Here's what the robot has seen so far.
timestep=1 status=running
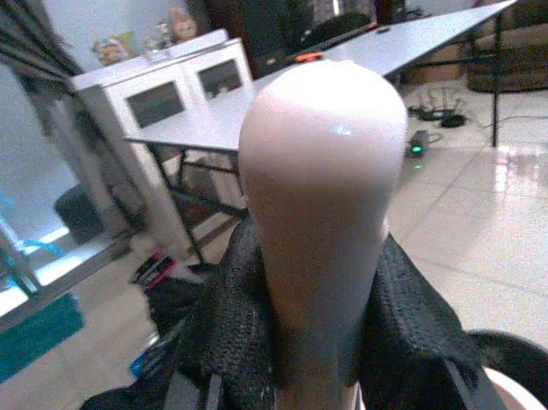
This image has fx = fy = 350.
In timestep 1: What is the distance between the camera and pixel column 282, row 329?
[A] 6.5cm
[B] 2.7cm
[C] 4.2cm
A
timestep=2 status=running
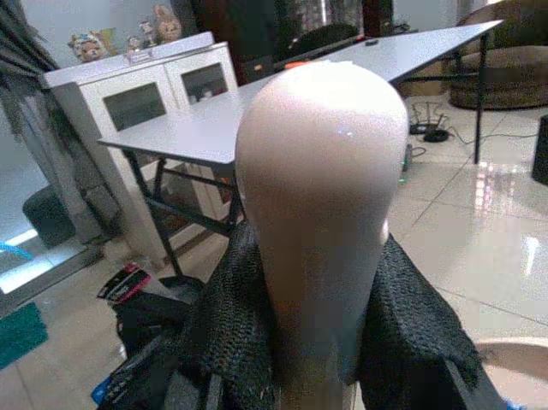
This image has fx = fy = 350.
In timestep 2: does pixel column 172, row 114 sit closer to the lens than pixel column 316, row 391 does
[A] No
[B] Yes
A
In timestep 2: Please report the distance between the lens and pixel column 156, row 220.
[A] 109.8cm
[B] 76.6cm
A
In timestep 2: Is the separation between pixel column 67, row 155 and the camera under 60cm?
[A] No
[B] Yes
A
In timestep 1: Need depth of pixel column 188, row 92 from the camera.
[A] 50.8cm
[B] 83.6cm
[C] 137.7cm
C
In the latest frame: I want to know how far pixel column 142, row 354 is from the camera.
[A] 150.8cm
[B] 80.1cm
B
